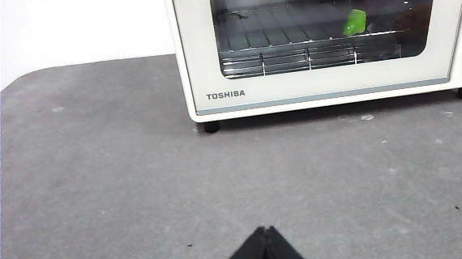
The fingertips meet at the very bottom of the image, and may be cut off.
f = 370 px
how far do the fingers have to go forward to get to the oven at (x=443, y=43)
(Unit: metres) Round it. 0.31 meters.
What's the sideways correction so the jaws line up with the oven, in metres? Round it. Right: 0.19 meters.
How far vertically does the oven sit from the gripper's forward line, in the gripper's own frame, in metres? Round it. Up: 0.05 meters.
